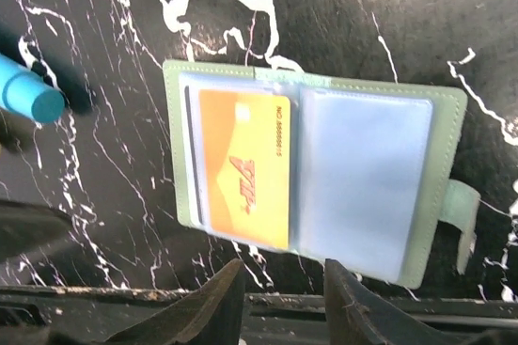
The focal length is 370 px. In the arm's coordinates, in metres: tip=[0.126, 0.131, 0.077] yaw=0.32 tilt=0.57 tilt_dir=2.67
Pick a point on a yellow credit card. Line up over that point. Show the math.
Yellow credit card: at (245, 125)
Spot straight below the gripper: (328, 214)
Offset right in the picture ≈ -0.047 m
Offset up in the picture ≈ 0.042 m
Picture right, in the arm's axes = (cos(yaw), sin(yaw)) = (cos(0.32), sin(0.32)) = (0.949, 0.315)
Picture up, in the arm's axes = (-sin(yaw), cos(yaw)) = (-0.315, 0.949)
Move = offset right × picture right + offset up × picture up = -0.047 × (0.949, 0.315) + 0.042 × (-0.315, 0.949) = (-0.058, 0.025) m
New position = tip + move = (0.126, 0.131) + (-0.058, 0.025) = (0.068, 0.156) m
Length of the move = √((-0.058)² + 0.025²) = 0.063 m
Lined up to begin with (within 0.02 m)? 0.063 ≥ 0.02, so no
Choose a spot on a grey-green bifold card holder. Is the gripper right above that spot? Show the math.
Grey-green bifold card holder: at (373, 144)
Spot straight below the gripper: (328, 214)
Offset right in the picture ≈ 0.020 m
Offset up in the picture ≈ 0.040 m
Picture right, in the arm's axes = (cos(yaw), sin(yaw)) = (cos(0.32), sin(0.32)) = (0.949, 0.315)
Picture up, in the arm's axes = (-sin(yaw), cos(yaw)) = (-0.315, 0.949)
Move = offset right × picture right + offset up × picture up = 0.020 × (0.949, 0.315) + 0.040 × (-0.315, 0.949) = (0.006, 0.044) m
New position = tip + move = (0.126, 0.131) + (0.006, 0.044) = (0.132, 0.175) m
Length of the move = √(0.006² + 0.044²) = 0.044 m
Lined up (within 0.02 m)? 0.044 ≥ 0.02, so no
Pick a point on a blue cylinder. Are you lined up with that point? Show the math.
Blue cylinder: at (16, 89)
Spot straight below the gripper: (328, 214)
Offset right in the picture ≈ -0.206 m
Offset up in the picture ≈ 0.053 m
Picture right, in the arm's axes = (cos(yaw), sin(yaw)) = (cos(0.32), sin(0.32)) = (0.949, 0.315)
Picture up, in the arm's axes = (-sin(yaw), cos(yaw)) = (-0.315, 0.949)
Move = offset right × picture right + offset up × picture up = -0.206 × (0.949, 0.315) + 0.053 × (-0.315, 0.949) = (-0.212, -0.015) m
New position = tip + move = (0.126, 0.131) + (-0.212, -0.015) = (-0.086, 0.116) m
Length of the move = √((-0.212)² + (-0.015)²) = 0.213 m
Lined up (within 0.02 m)? 0.213 ≥ 0.02, so no
